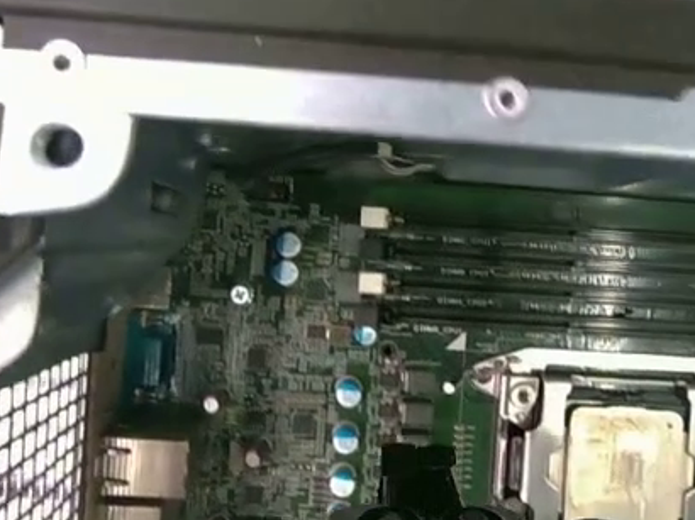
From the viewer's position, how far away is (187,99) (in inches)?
2.94

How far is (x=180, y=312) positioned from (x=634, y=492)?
0.159 metres

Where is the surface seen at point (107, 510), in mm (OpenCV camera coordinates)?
(-68, 71, 198)

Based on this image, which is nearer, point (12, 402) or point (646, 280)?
point (12, 402)

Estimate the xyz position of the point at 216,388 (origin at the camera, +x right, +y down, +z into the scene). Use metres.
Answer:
(-0.043, 0.042, 0.224)

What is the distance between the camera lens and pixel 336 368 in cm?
22.5

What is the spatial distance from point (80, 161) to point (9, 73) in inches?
0.49

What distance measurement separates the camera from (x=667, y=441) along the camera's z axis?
8.67 inches

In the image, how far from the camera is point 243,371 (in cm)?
22.5

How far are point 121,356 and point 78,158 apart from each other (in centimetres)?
14.4

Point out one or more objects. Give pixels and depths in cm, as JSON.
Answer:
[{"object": "cpu cover", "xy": [511, 436], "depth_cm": 22.4}]

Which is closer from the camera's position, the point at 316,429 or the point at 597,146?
the point at 597,146

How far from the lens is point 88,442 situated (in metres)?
0.191

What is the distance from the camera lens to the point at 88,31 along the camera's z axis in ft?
0.242

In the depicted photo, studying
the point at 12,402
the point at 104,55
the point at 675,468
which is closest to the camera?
the point at 104,55

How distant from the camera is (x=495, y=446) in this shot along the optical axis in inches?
8.85

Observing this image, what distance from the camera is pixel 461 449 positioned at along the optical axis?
22.7 cm

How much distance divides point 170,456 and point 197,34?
0.151 m
